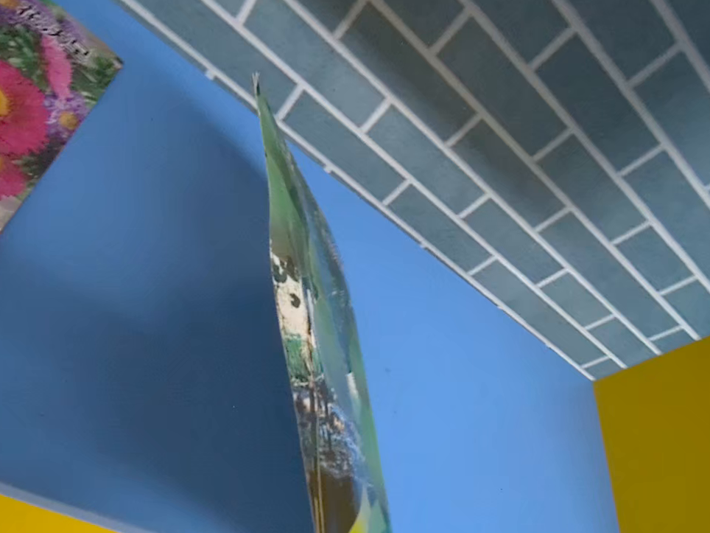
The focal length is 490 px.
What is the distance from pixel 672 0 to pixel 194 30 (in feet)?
1.108

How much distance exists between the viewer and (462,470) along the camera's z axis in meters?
0.247

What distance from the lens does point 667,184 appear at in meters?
0.444

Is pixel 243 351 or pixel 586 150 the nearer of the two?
pixel 243 351

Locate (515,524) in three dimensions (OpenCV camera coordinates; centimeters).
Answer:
(8.7, 13.1, 25.5)

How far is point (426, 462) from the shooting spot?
0.760 feet

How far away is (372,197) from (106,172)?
1.041 feet

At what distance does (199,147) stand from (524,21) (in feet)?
0.859

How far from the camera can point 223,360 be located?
0.184 m

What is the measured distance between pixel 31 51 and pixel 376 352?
0.610 ft

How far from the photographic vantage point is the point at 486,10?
0.376 meters

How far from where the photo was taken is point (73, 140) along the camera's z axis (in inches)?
7.62

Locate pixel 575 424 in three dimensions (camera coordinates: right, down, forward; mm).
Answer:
(155, 106, 343)

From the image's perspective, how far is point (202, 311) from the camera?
0.189 m

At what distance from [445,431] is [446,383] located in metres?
0.027

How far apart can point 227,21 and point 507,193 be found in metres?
0.271

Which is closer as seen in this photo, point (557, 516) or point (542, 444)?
point (557, 516)

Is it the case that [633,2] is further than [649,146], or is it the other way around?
[649,146]

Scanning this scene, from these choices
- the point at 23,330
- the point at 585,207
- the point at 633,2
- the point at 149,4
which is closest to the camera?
the point at 23,330

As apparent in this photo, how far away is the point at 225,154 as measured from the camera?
0.241 m

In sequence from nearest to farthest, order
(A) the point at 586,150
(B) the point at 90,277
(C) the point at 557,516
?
1. (B) the point at 90,277
2. (C) the point at 557,516
3. (A) the point at 586,150

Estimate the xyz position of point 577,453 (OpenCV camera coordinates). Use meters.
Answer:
(0.150, 0.120, 0.327)

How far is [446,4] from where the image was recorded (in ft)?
1.236
